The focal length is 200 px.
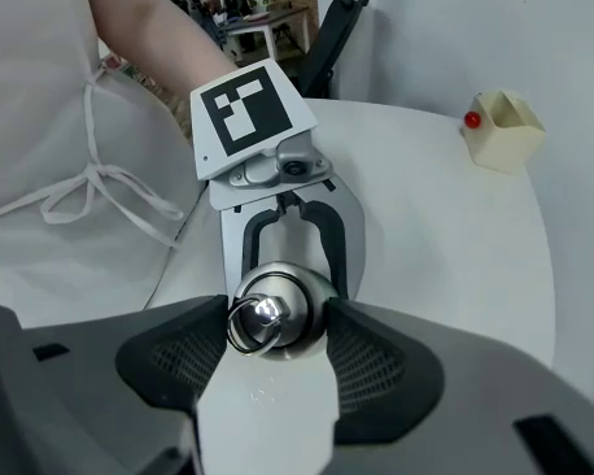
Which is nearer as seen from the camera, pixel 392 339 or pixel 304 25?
pixel 392 339

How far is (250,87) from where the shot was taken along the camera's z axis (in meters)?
0.111

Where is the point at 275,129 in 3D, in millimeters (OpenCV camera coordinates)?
(-14, -75, 122)

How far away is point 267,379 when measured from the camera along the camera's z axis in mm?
216

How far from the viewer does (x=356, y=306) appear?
3.51 inches

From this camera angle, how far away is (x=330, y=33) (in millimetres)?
458

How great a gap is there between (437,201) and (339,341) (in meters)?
0.283

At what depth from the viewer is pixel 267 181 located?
0.143 metres

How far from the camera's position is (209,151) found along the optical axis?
0.119 meters

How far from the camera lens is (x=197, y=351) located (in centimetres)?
7.6

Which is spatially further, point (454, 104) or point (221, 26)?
point (221, 26)

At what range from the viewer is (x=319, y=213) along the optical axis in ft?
0.552

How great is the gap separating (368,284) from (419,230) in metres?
0.107

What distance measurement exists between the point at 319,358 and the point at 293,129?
24.0 cm

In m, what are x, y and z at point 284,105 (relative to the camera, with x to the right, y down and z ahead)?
(-0.008, -0.092, 0.119)

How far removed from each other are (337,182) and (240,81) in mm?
110

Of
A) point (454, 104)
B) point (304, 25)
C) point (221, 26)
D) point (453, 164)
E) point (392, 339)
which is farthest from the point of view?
point (304, 25)

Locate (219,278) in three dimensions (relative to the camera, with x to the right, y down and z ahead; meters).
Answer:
(-0.109, 0.061, 0.271)

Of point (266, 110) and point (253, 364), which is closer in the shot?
point (266, 110)

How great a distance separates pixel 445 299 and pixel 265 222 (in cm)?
24.1

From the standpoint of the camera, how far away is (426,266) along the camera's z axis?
23.9cm

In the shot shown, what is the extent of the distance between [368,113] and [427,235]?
11.16 inches

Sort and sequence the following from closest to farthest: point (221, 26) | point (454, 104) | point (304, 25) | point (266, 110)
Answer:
point (266, 110) → point (454, 104) → point (221, 26) → point (304, 25)
